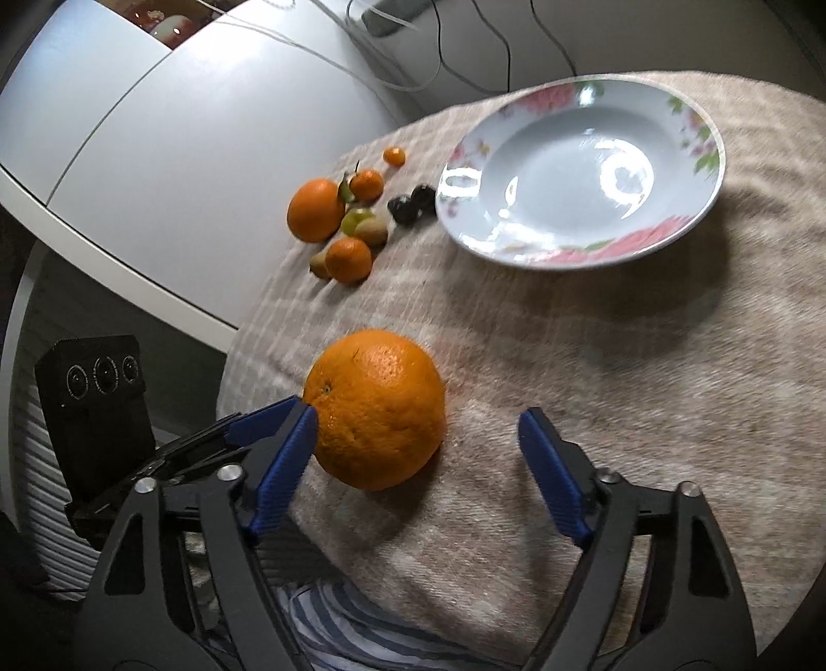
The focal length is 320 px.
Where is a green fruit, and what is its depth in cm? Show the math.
Position in the image: (356, 215)
Edge pixels: (341, 231), (367, 208)
Apparent span = √((367 - 341)² + (231 - 208)²) = 35 px
Real span ≈ 3.3 cm
Distance from the camera = focal length × real span / apparent span = 320 × 3.3 / 35 = 30.2 cm
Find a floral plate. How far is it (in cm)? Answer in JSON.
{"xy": [586, 171], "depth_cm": 16.0}
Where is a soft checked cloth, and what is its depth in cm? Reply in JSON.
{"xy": [681, 362], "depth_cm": 9.4}
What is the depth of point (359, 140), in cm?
54.6
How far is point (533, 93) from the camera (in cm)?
18.4
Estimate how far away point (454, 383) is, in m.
0.160
